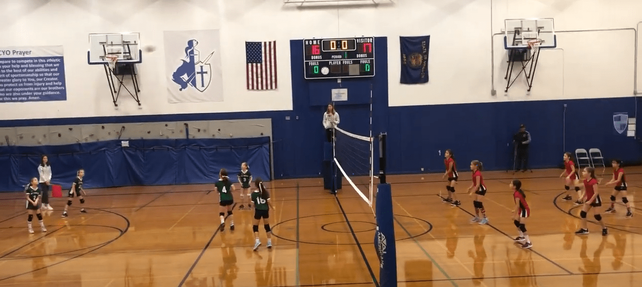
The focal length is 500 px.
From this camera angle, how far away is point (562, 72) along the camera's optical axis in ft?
79.0

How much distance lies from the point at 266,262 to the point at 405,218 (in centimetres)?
521

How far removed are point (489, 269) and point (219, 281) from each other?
16.6ft

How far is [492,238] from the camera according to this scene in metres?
11.7

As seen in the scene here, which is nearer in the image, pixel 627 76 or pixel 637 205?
pixel 637 205

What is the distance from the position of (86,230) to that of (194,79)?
10976mm

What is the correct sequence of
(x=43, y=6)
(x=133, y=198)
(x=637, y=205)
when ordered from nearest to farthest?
1. (x=637, y=205)
2. (x=133, y=198)
3. (x=43, y=6)

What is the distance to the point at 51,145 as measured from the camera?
22.9m

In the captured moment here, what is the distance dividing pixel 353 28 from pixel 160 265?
1628 centimetres

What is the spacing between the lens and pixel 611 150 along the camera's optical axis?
24391 millimetres

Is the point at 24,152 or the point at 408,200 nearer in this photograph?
the point at 408,200

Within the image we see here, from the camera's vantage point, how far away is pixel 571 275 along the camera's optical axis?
29.5 feet

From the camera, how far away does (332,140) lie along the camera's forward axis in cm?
1983

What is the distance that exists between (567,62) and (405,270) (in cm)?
1881

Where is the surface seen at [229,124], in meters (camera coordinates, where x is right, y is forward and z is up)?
(-4.34, 23.75, 0.88)

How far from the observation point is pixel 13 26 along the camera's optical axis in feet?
76.7

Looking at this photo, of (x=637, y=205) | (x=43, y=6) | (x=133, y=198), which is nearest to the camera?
(x=637, y=205)

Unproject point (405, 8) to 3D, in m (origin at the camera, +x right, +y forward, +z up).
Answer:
(4.02, 23.83, 6.41)

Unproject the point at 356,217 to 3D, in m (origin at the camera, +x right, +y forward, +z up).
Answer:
(1.04, 14.55, -2.13)

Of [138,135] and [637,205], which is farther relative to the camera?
[138,135]

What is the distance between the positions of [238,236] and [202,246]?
1.10 m

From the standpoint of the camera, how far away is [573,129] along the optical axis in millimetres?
24297

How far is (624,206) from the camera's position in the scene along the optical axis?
15.1 metres
